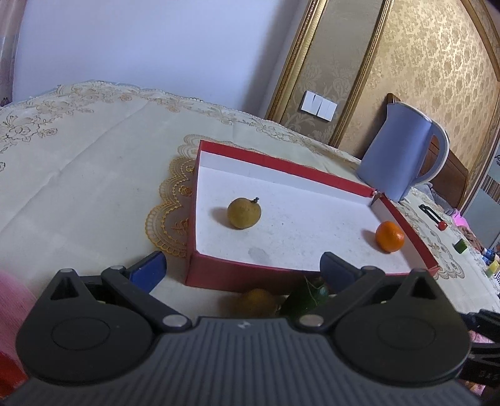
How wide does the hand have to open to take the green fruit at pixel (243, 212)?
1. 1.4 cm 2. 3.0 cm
2
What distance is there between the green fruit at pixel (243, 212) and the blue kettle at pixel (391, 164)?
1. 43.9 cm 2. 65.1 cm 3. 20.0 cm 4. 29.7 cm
1
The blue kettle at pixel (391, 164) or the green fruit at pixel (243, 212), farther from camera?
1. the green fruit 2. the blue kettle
2
